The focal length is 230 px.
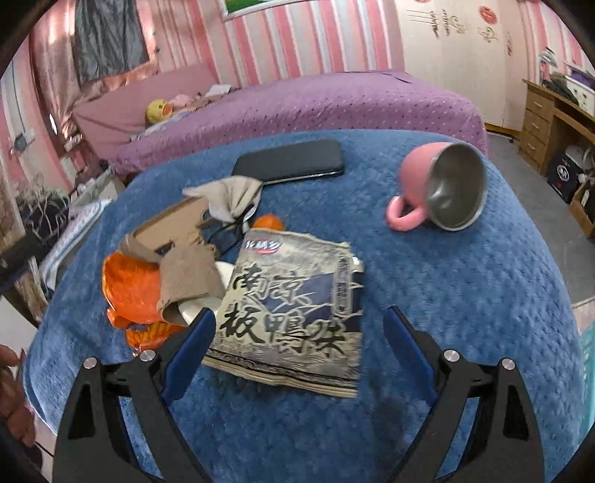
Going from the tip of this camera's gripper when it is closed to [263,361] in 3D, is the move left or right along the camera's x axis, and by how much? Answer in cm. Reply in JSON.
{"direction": "left", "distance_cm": 2.0}

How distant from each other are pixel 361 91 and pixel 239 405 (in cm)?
102.7

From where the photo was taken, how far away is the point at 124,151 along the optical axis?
1.067 m

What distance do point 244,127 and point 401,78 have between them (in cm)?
108.8

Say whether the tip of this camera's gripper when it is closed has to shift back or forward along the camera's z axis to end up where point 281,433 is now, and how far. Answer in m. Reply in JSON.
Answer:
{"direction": "back", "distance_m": 0.029}

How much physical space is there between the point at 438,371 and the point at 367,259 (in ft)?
0.402

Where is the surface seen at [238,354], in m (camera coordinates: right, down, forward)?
(-0.034, 0.062, 0.115)

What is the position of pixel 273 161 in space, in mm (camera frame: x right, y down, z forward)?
(-33, -113, 297)

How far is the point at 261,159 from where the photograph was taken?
0.308 meters

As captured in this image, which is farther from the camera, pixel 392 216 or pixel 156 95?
pixel 156 95

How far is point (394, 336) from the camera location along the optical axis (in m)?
0.092

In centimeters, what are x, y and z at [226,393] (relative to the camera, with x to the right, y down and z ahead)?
(-4.7, 9.8, 12.3)

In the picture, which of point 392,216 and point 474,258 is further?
point 392,216

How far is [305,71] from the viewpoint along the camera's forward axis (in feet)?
6.963

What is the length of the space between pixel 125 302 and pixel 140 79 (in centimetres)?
232.7

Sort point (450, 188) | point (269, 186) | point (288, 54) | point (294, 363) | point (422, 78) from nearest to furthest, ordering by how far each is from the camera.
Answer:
point (294, 363), point (450, 188), point (269, 186), point (422, 78), point (288, 54)

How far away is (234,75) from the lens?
2230mm

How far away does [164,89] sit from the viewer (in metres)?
1.544

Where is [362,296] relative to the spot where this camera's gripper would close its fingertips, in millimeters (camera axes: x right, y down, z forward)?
(45, 1, 27)

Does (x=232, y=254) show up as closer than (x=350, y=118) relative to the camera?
Yes

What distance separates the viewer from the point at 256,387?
0.408 ft

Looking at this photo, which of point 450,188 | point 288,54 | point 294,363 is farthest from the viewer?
point 288,54

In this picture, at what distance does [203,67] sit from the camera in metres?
2.036

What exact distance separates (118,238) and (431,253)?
1.353 ft

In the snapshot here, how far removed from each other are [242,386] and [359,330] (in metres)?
0.084

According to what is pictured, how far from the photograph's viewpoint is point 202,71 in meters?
2.037

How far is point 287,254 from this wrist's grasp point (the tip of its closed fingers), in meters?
0.050
